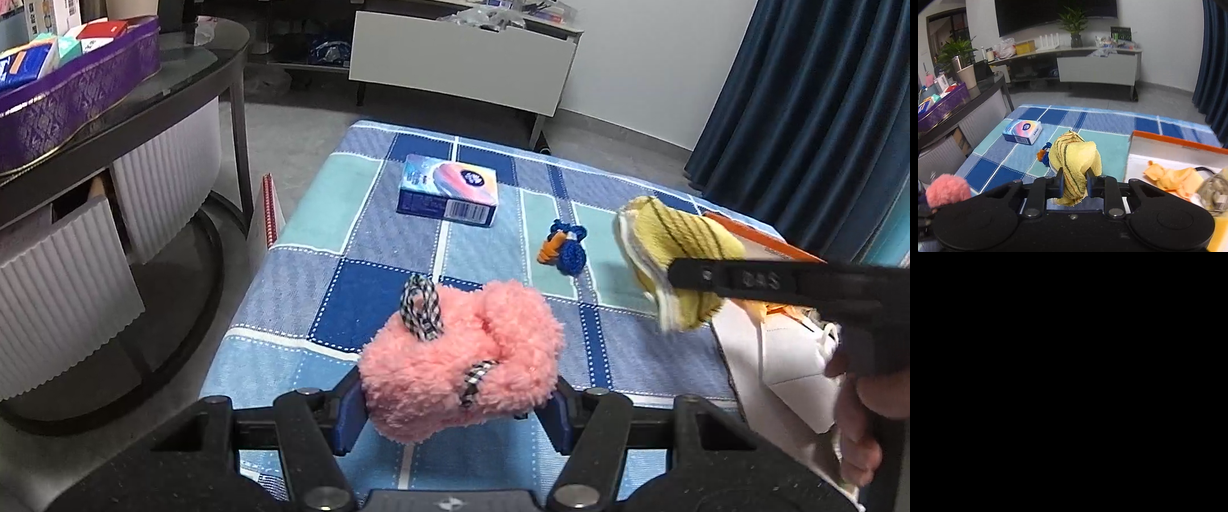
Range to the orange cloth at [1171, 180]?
approximately 15.0 centimeters
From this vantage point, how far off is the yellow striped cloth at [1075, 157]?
approximately 12.0 centimeters
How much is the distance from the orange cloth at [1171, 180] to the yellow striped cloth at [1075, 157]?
approximately 13.6 centimeters
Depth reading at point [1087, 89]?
approximately 140.8 centimeters
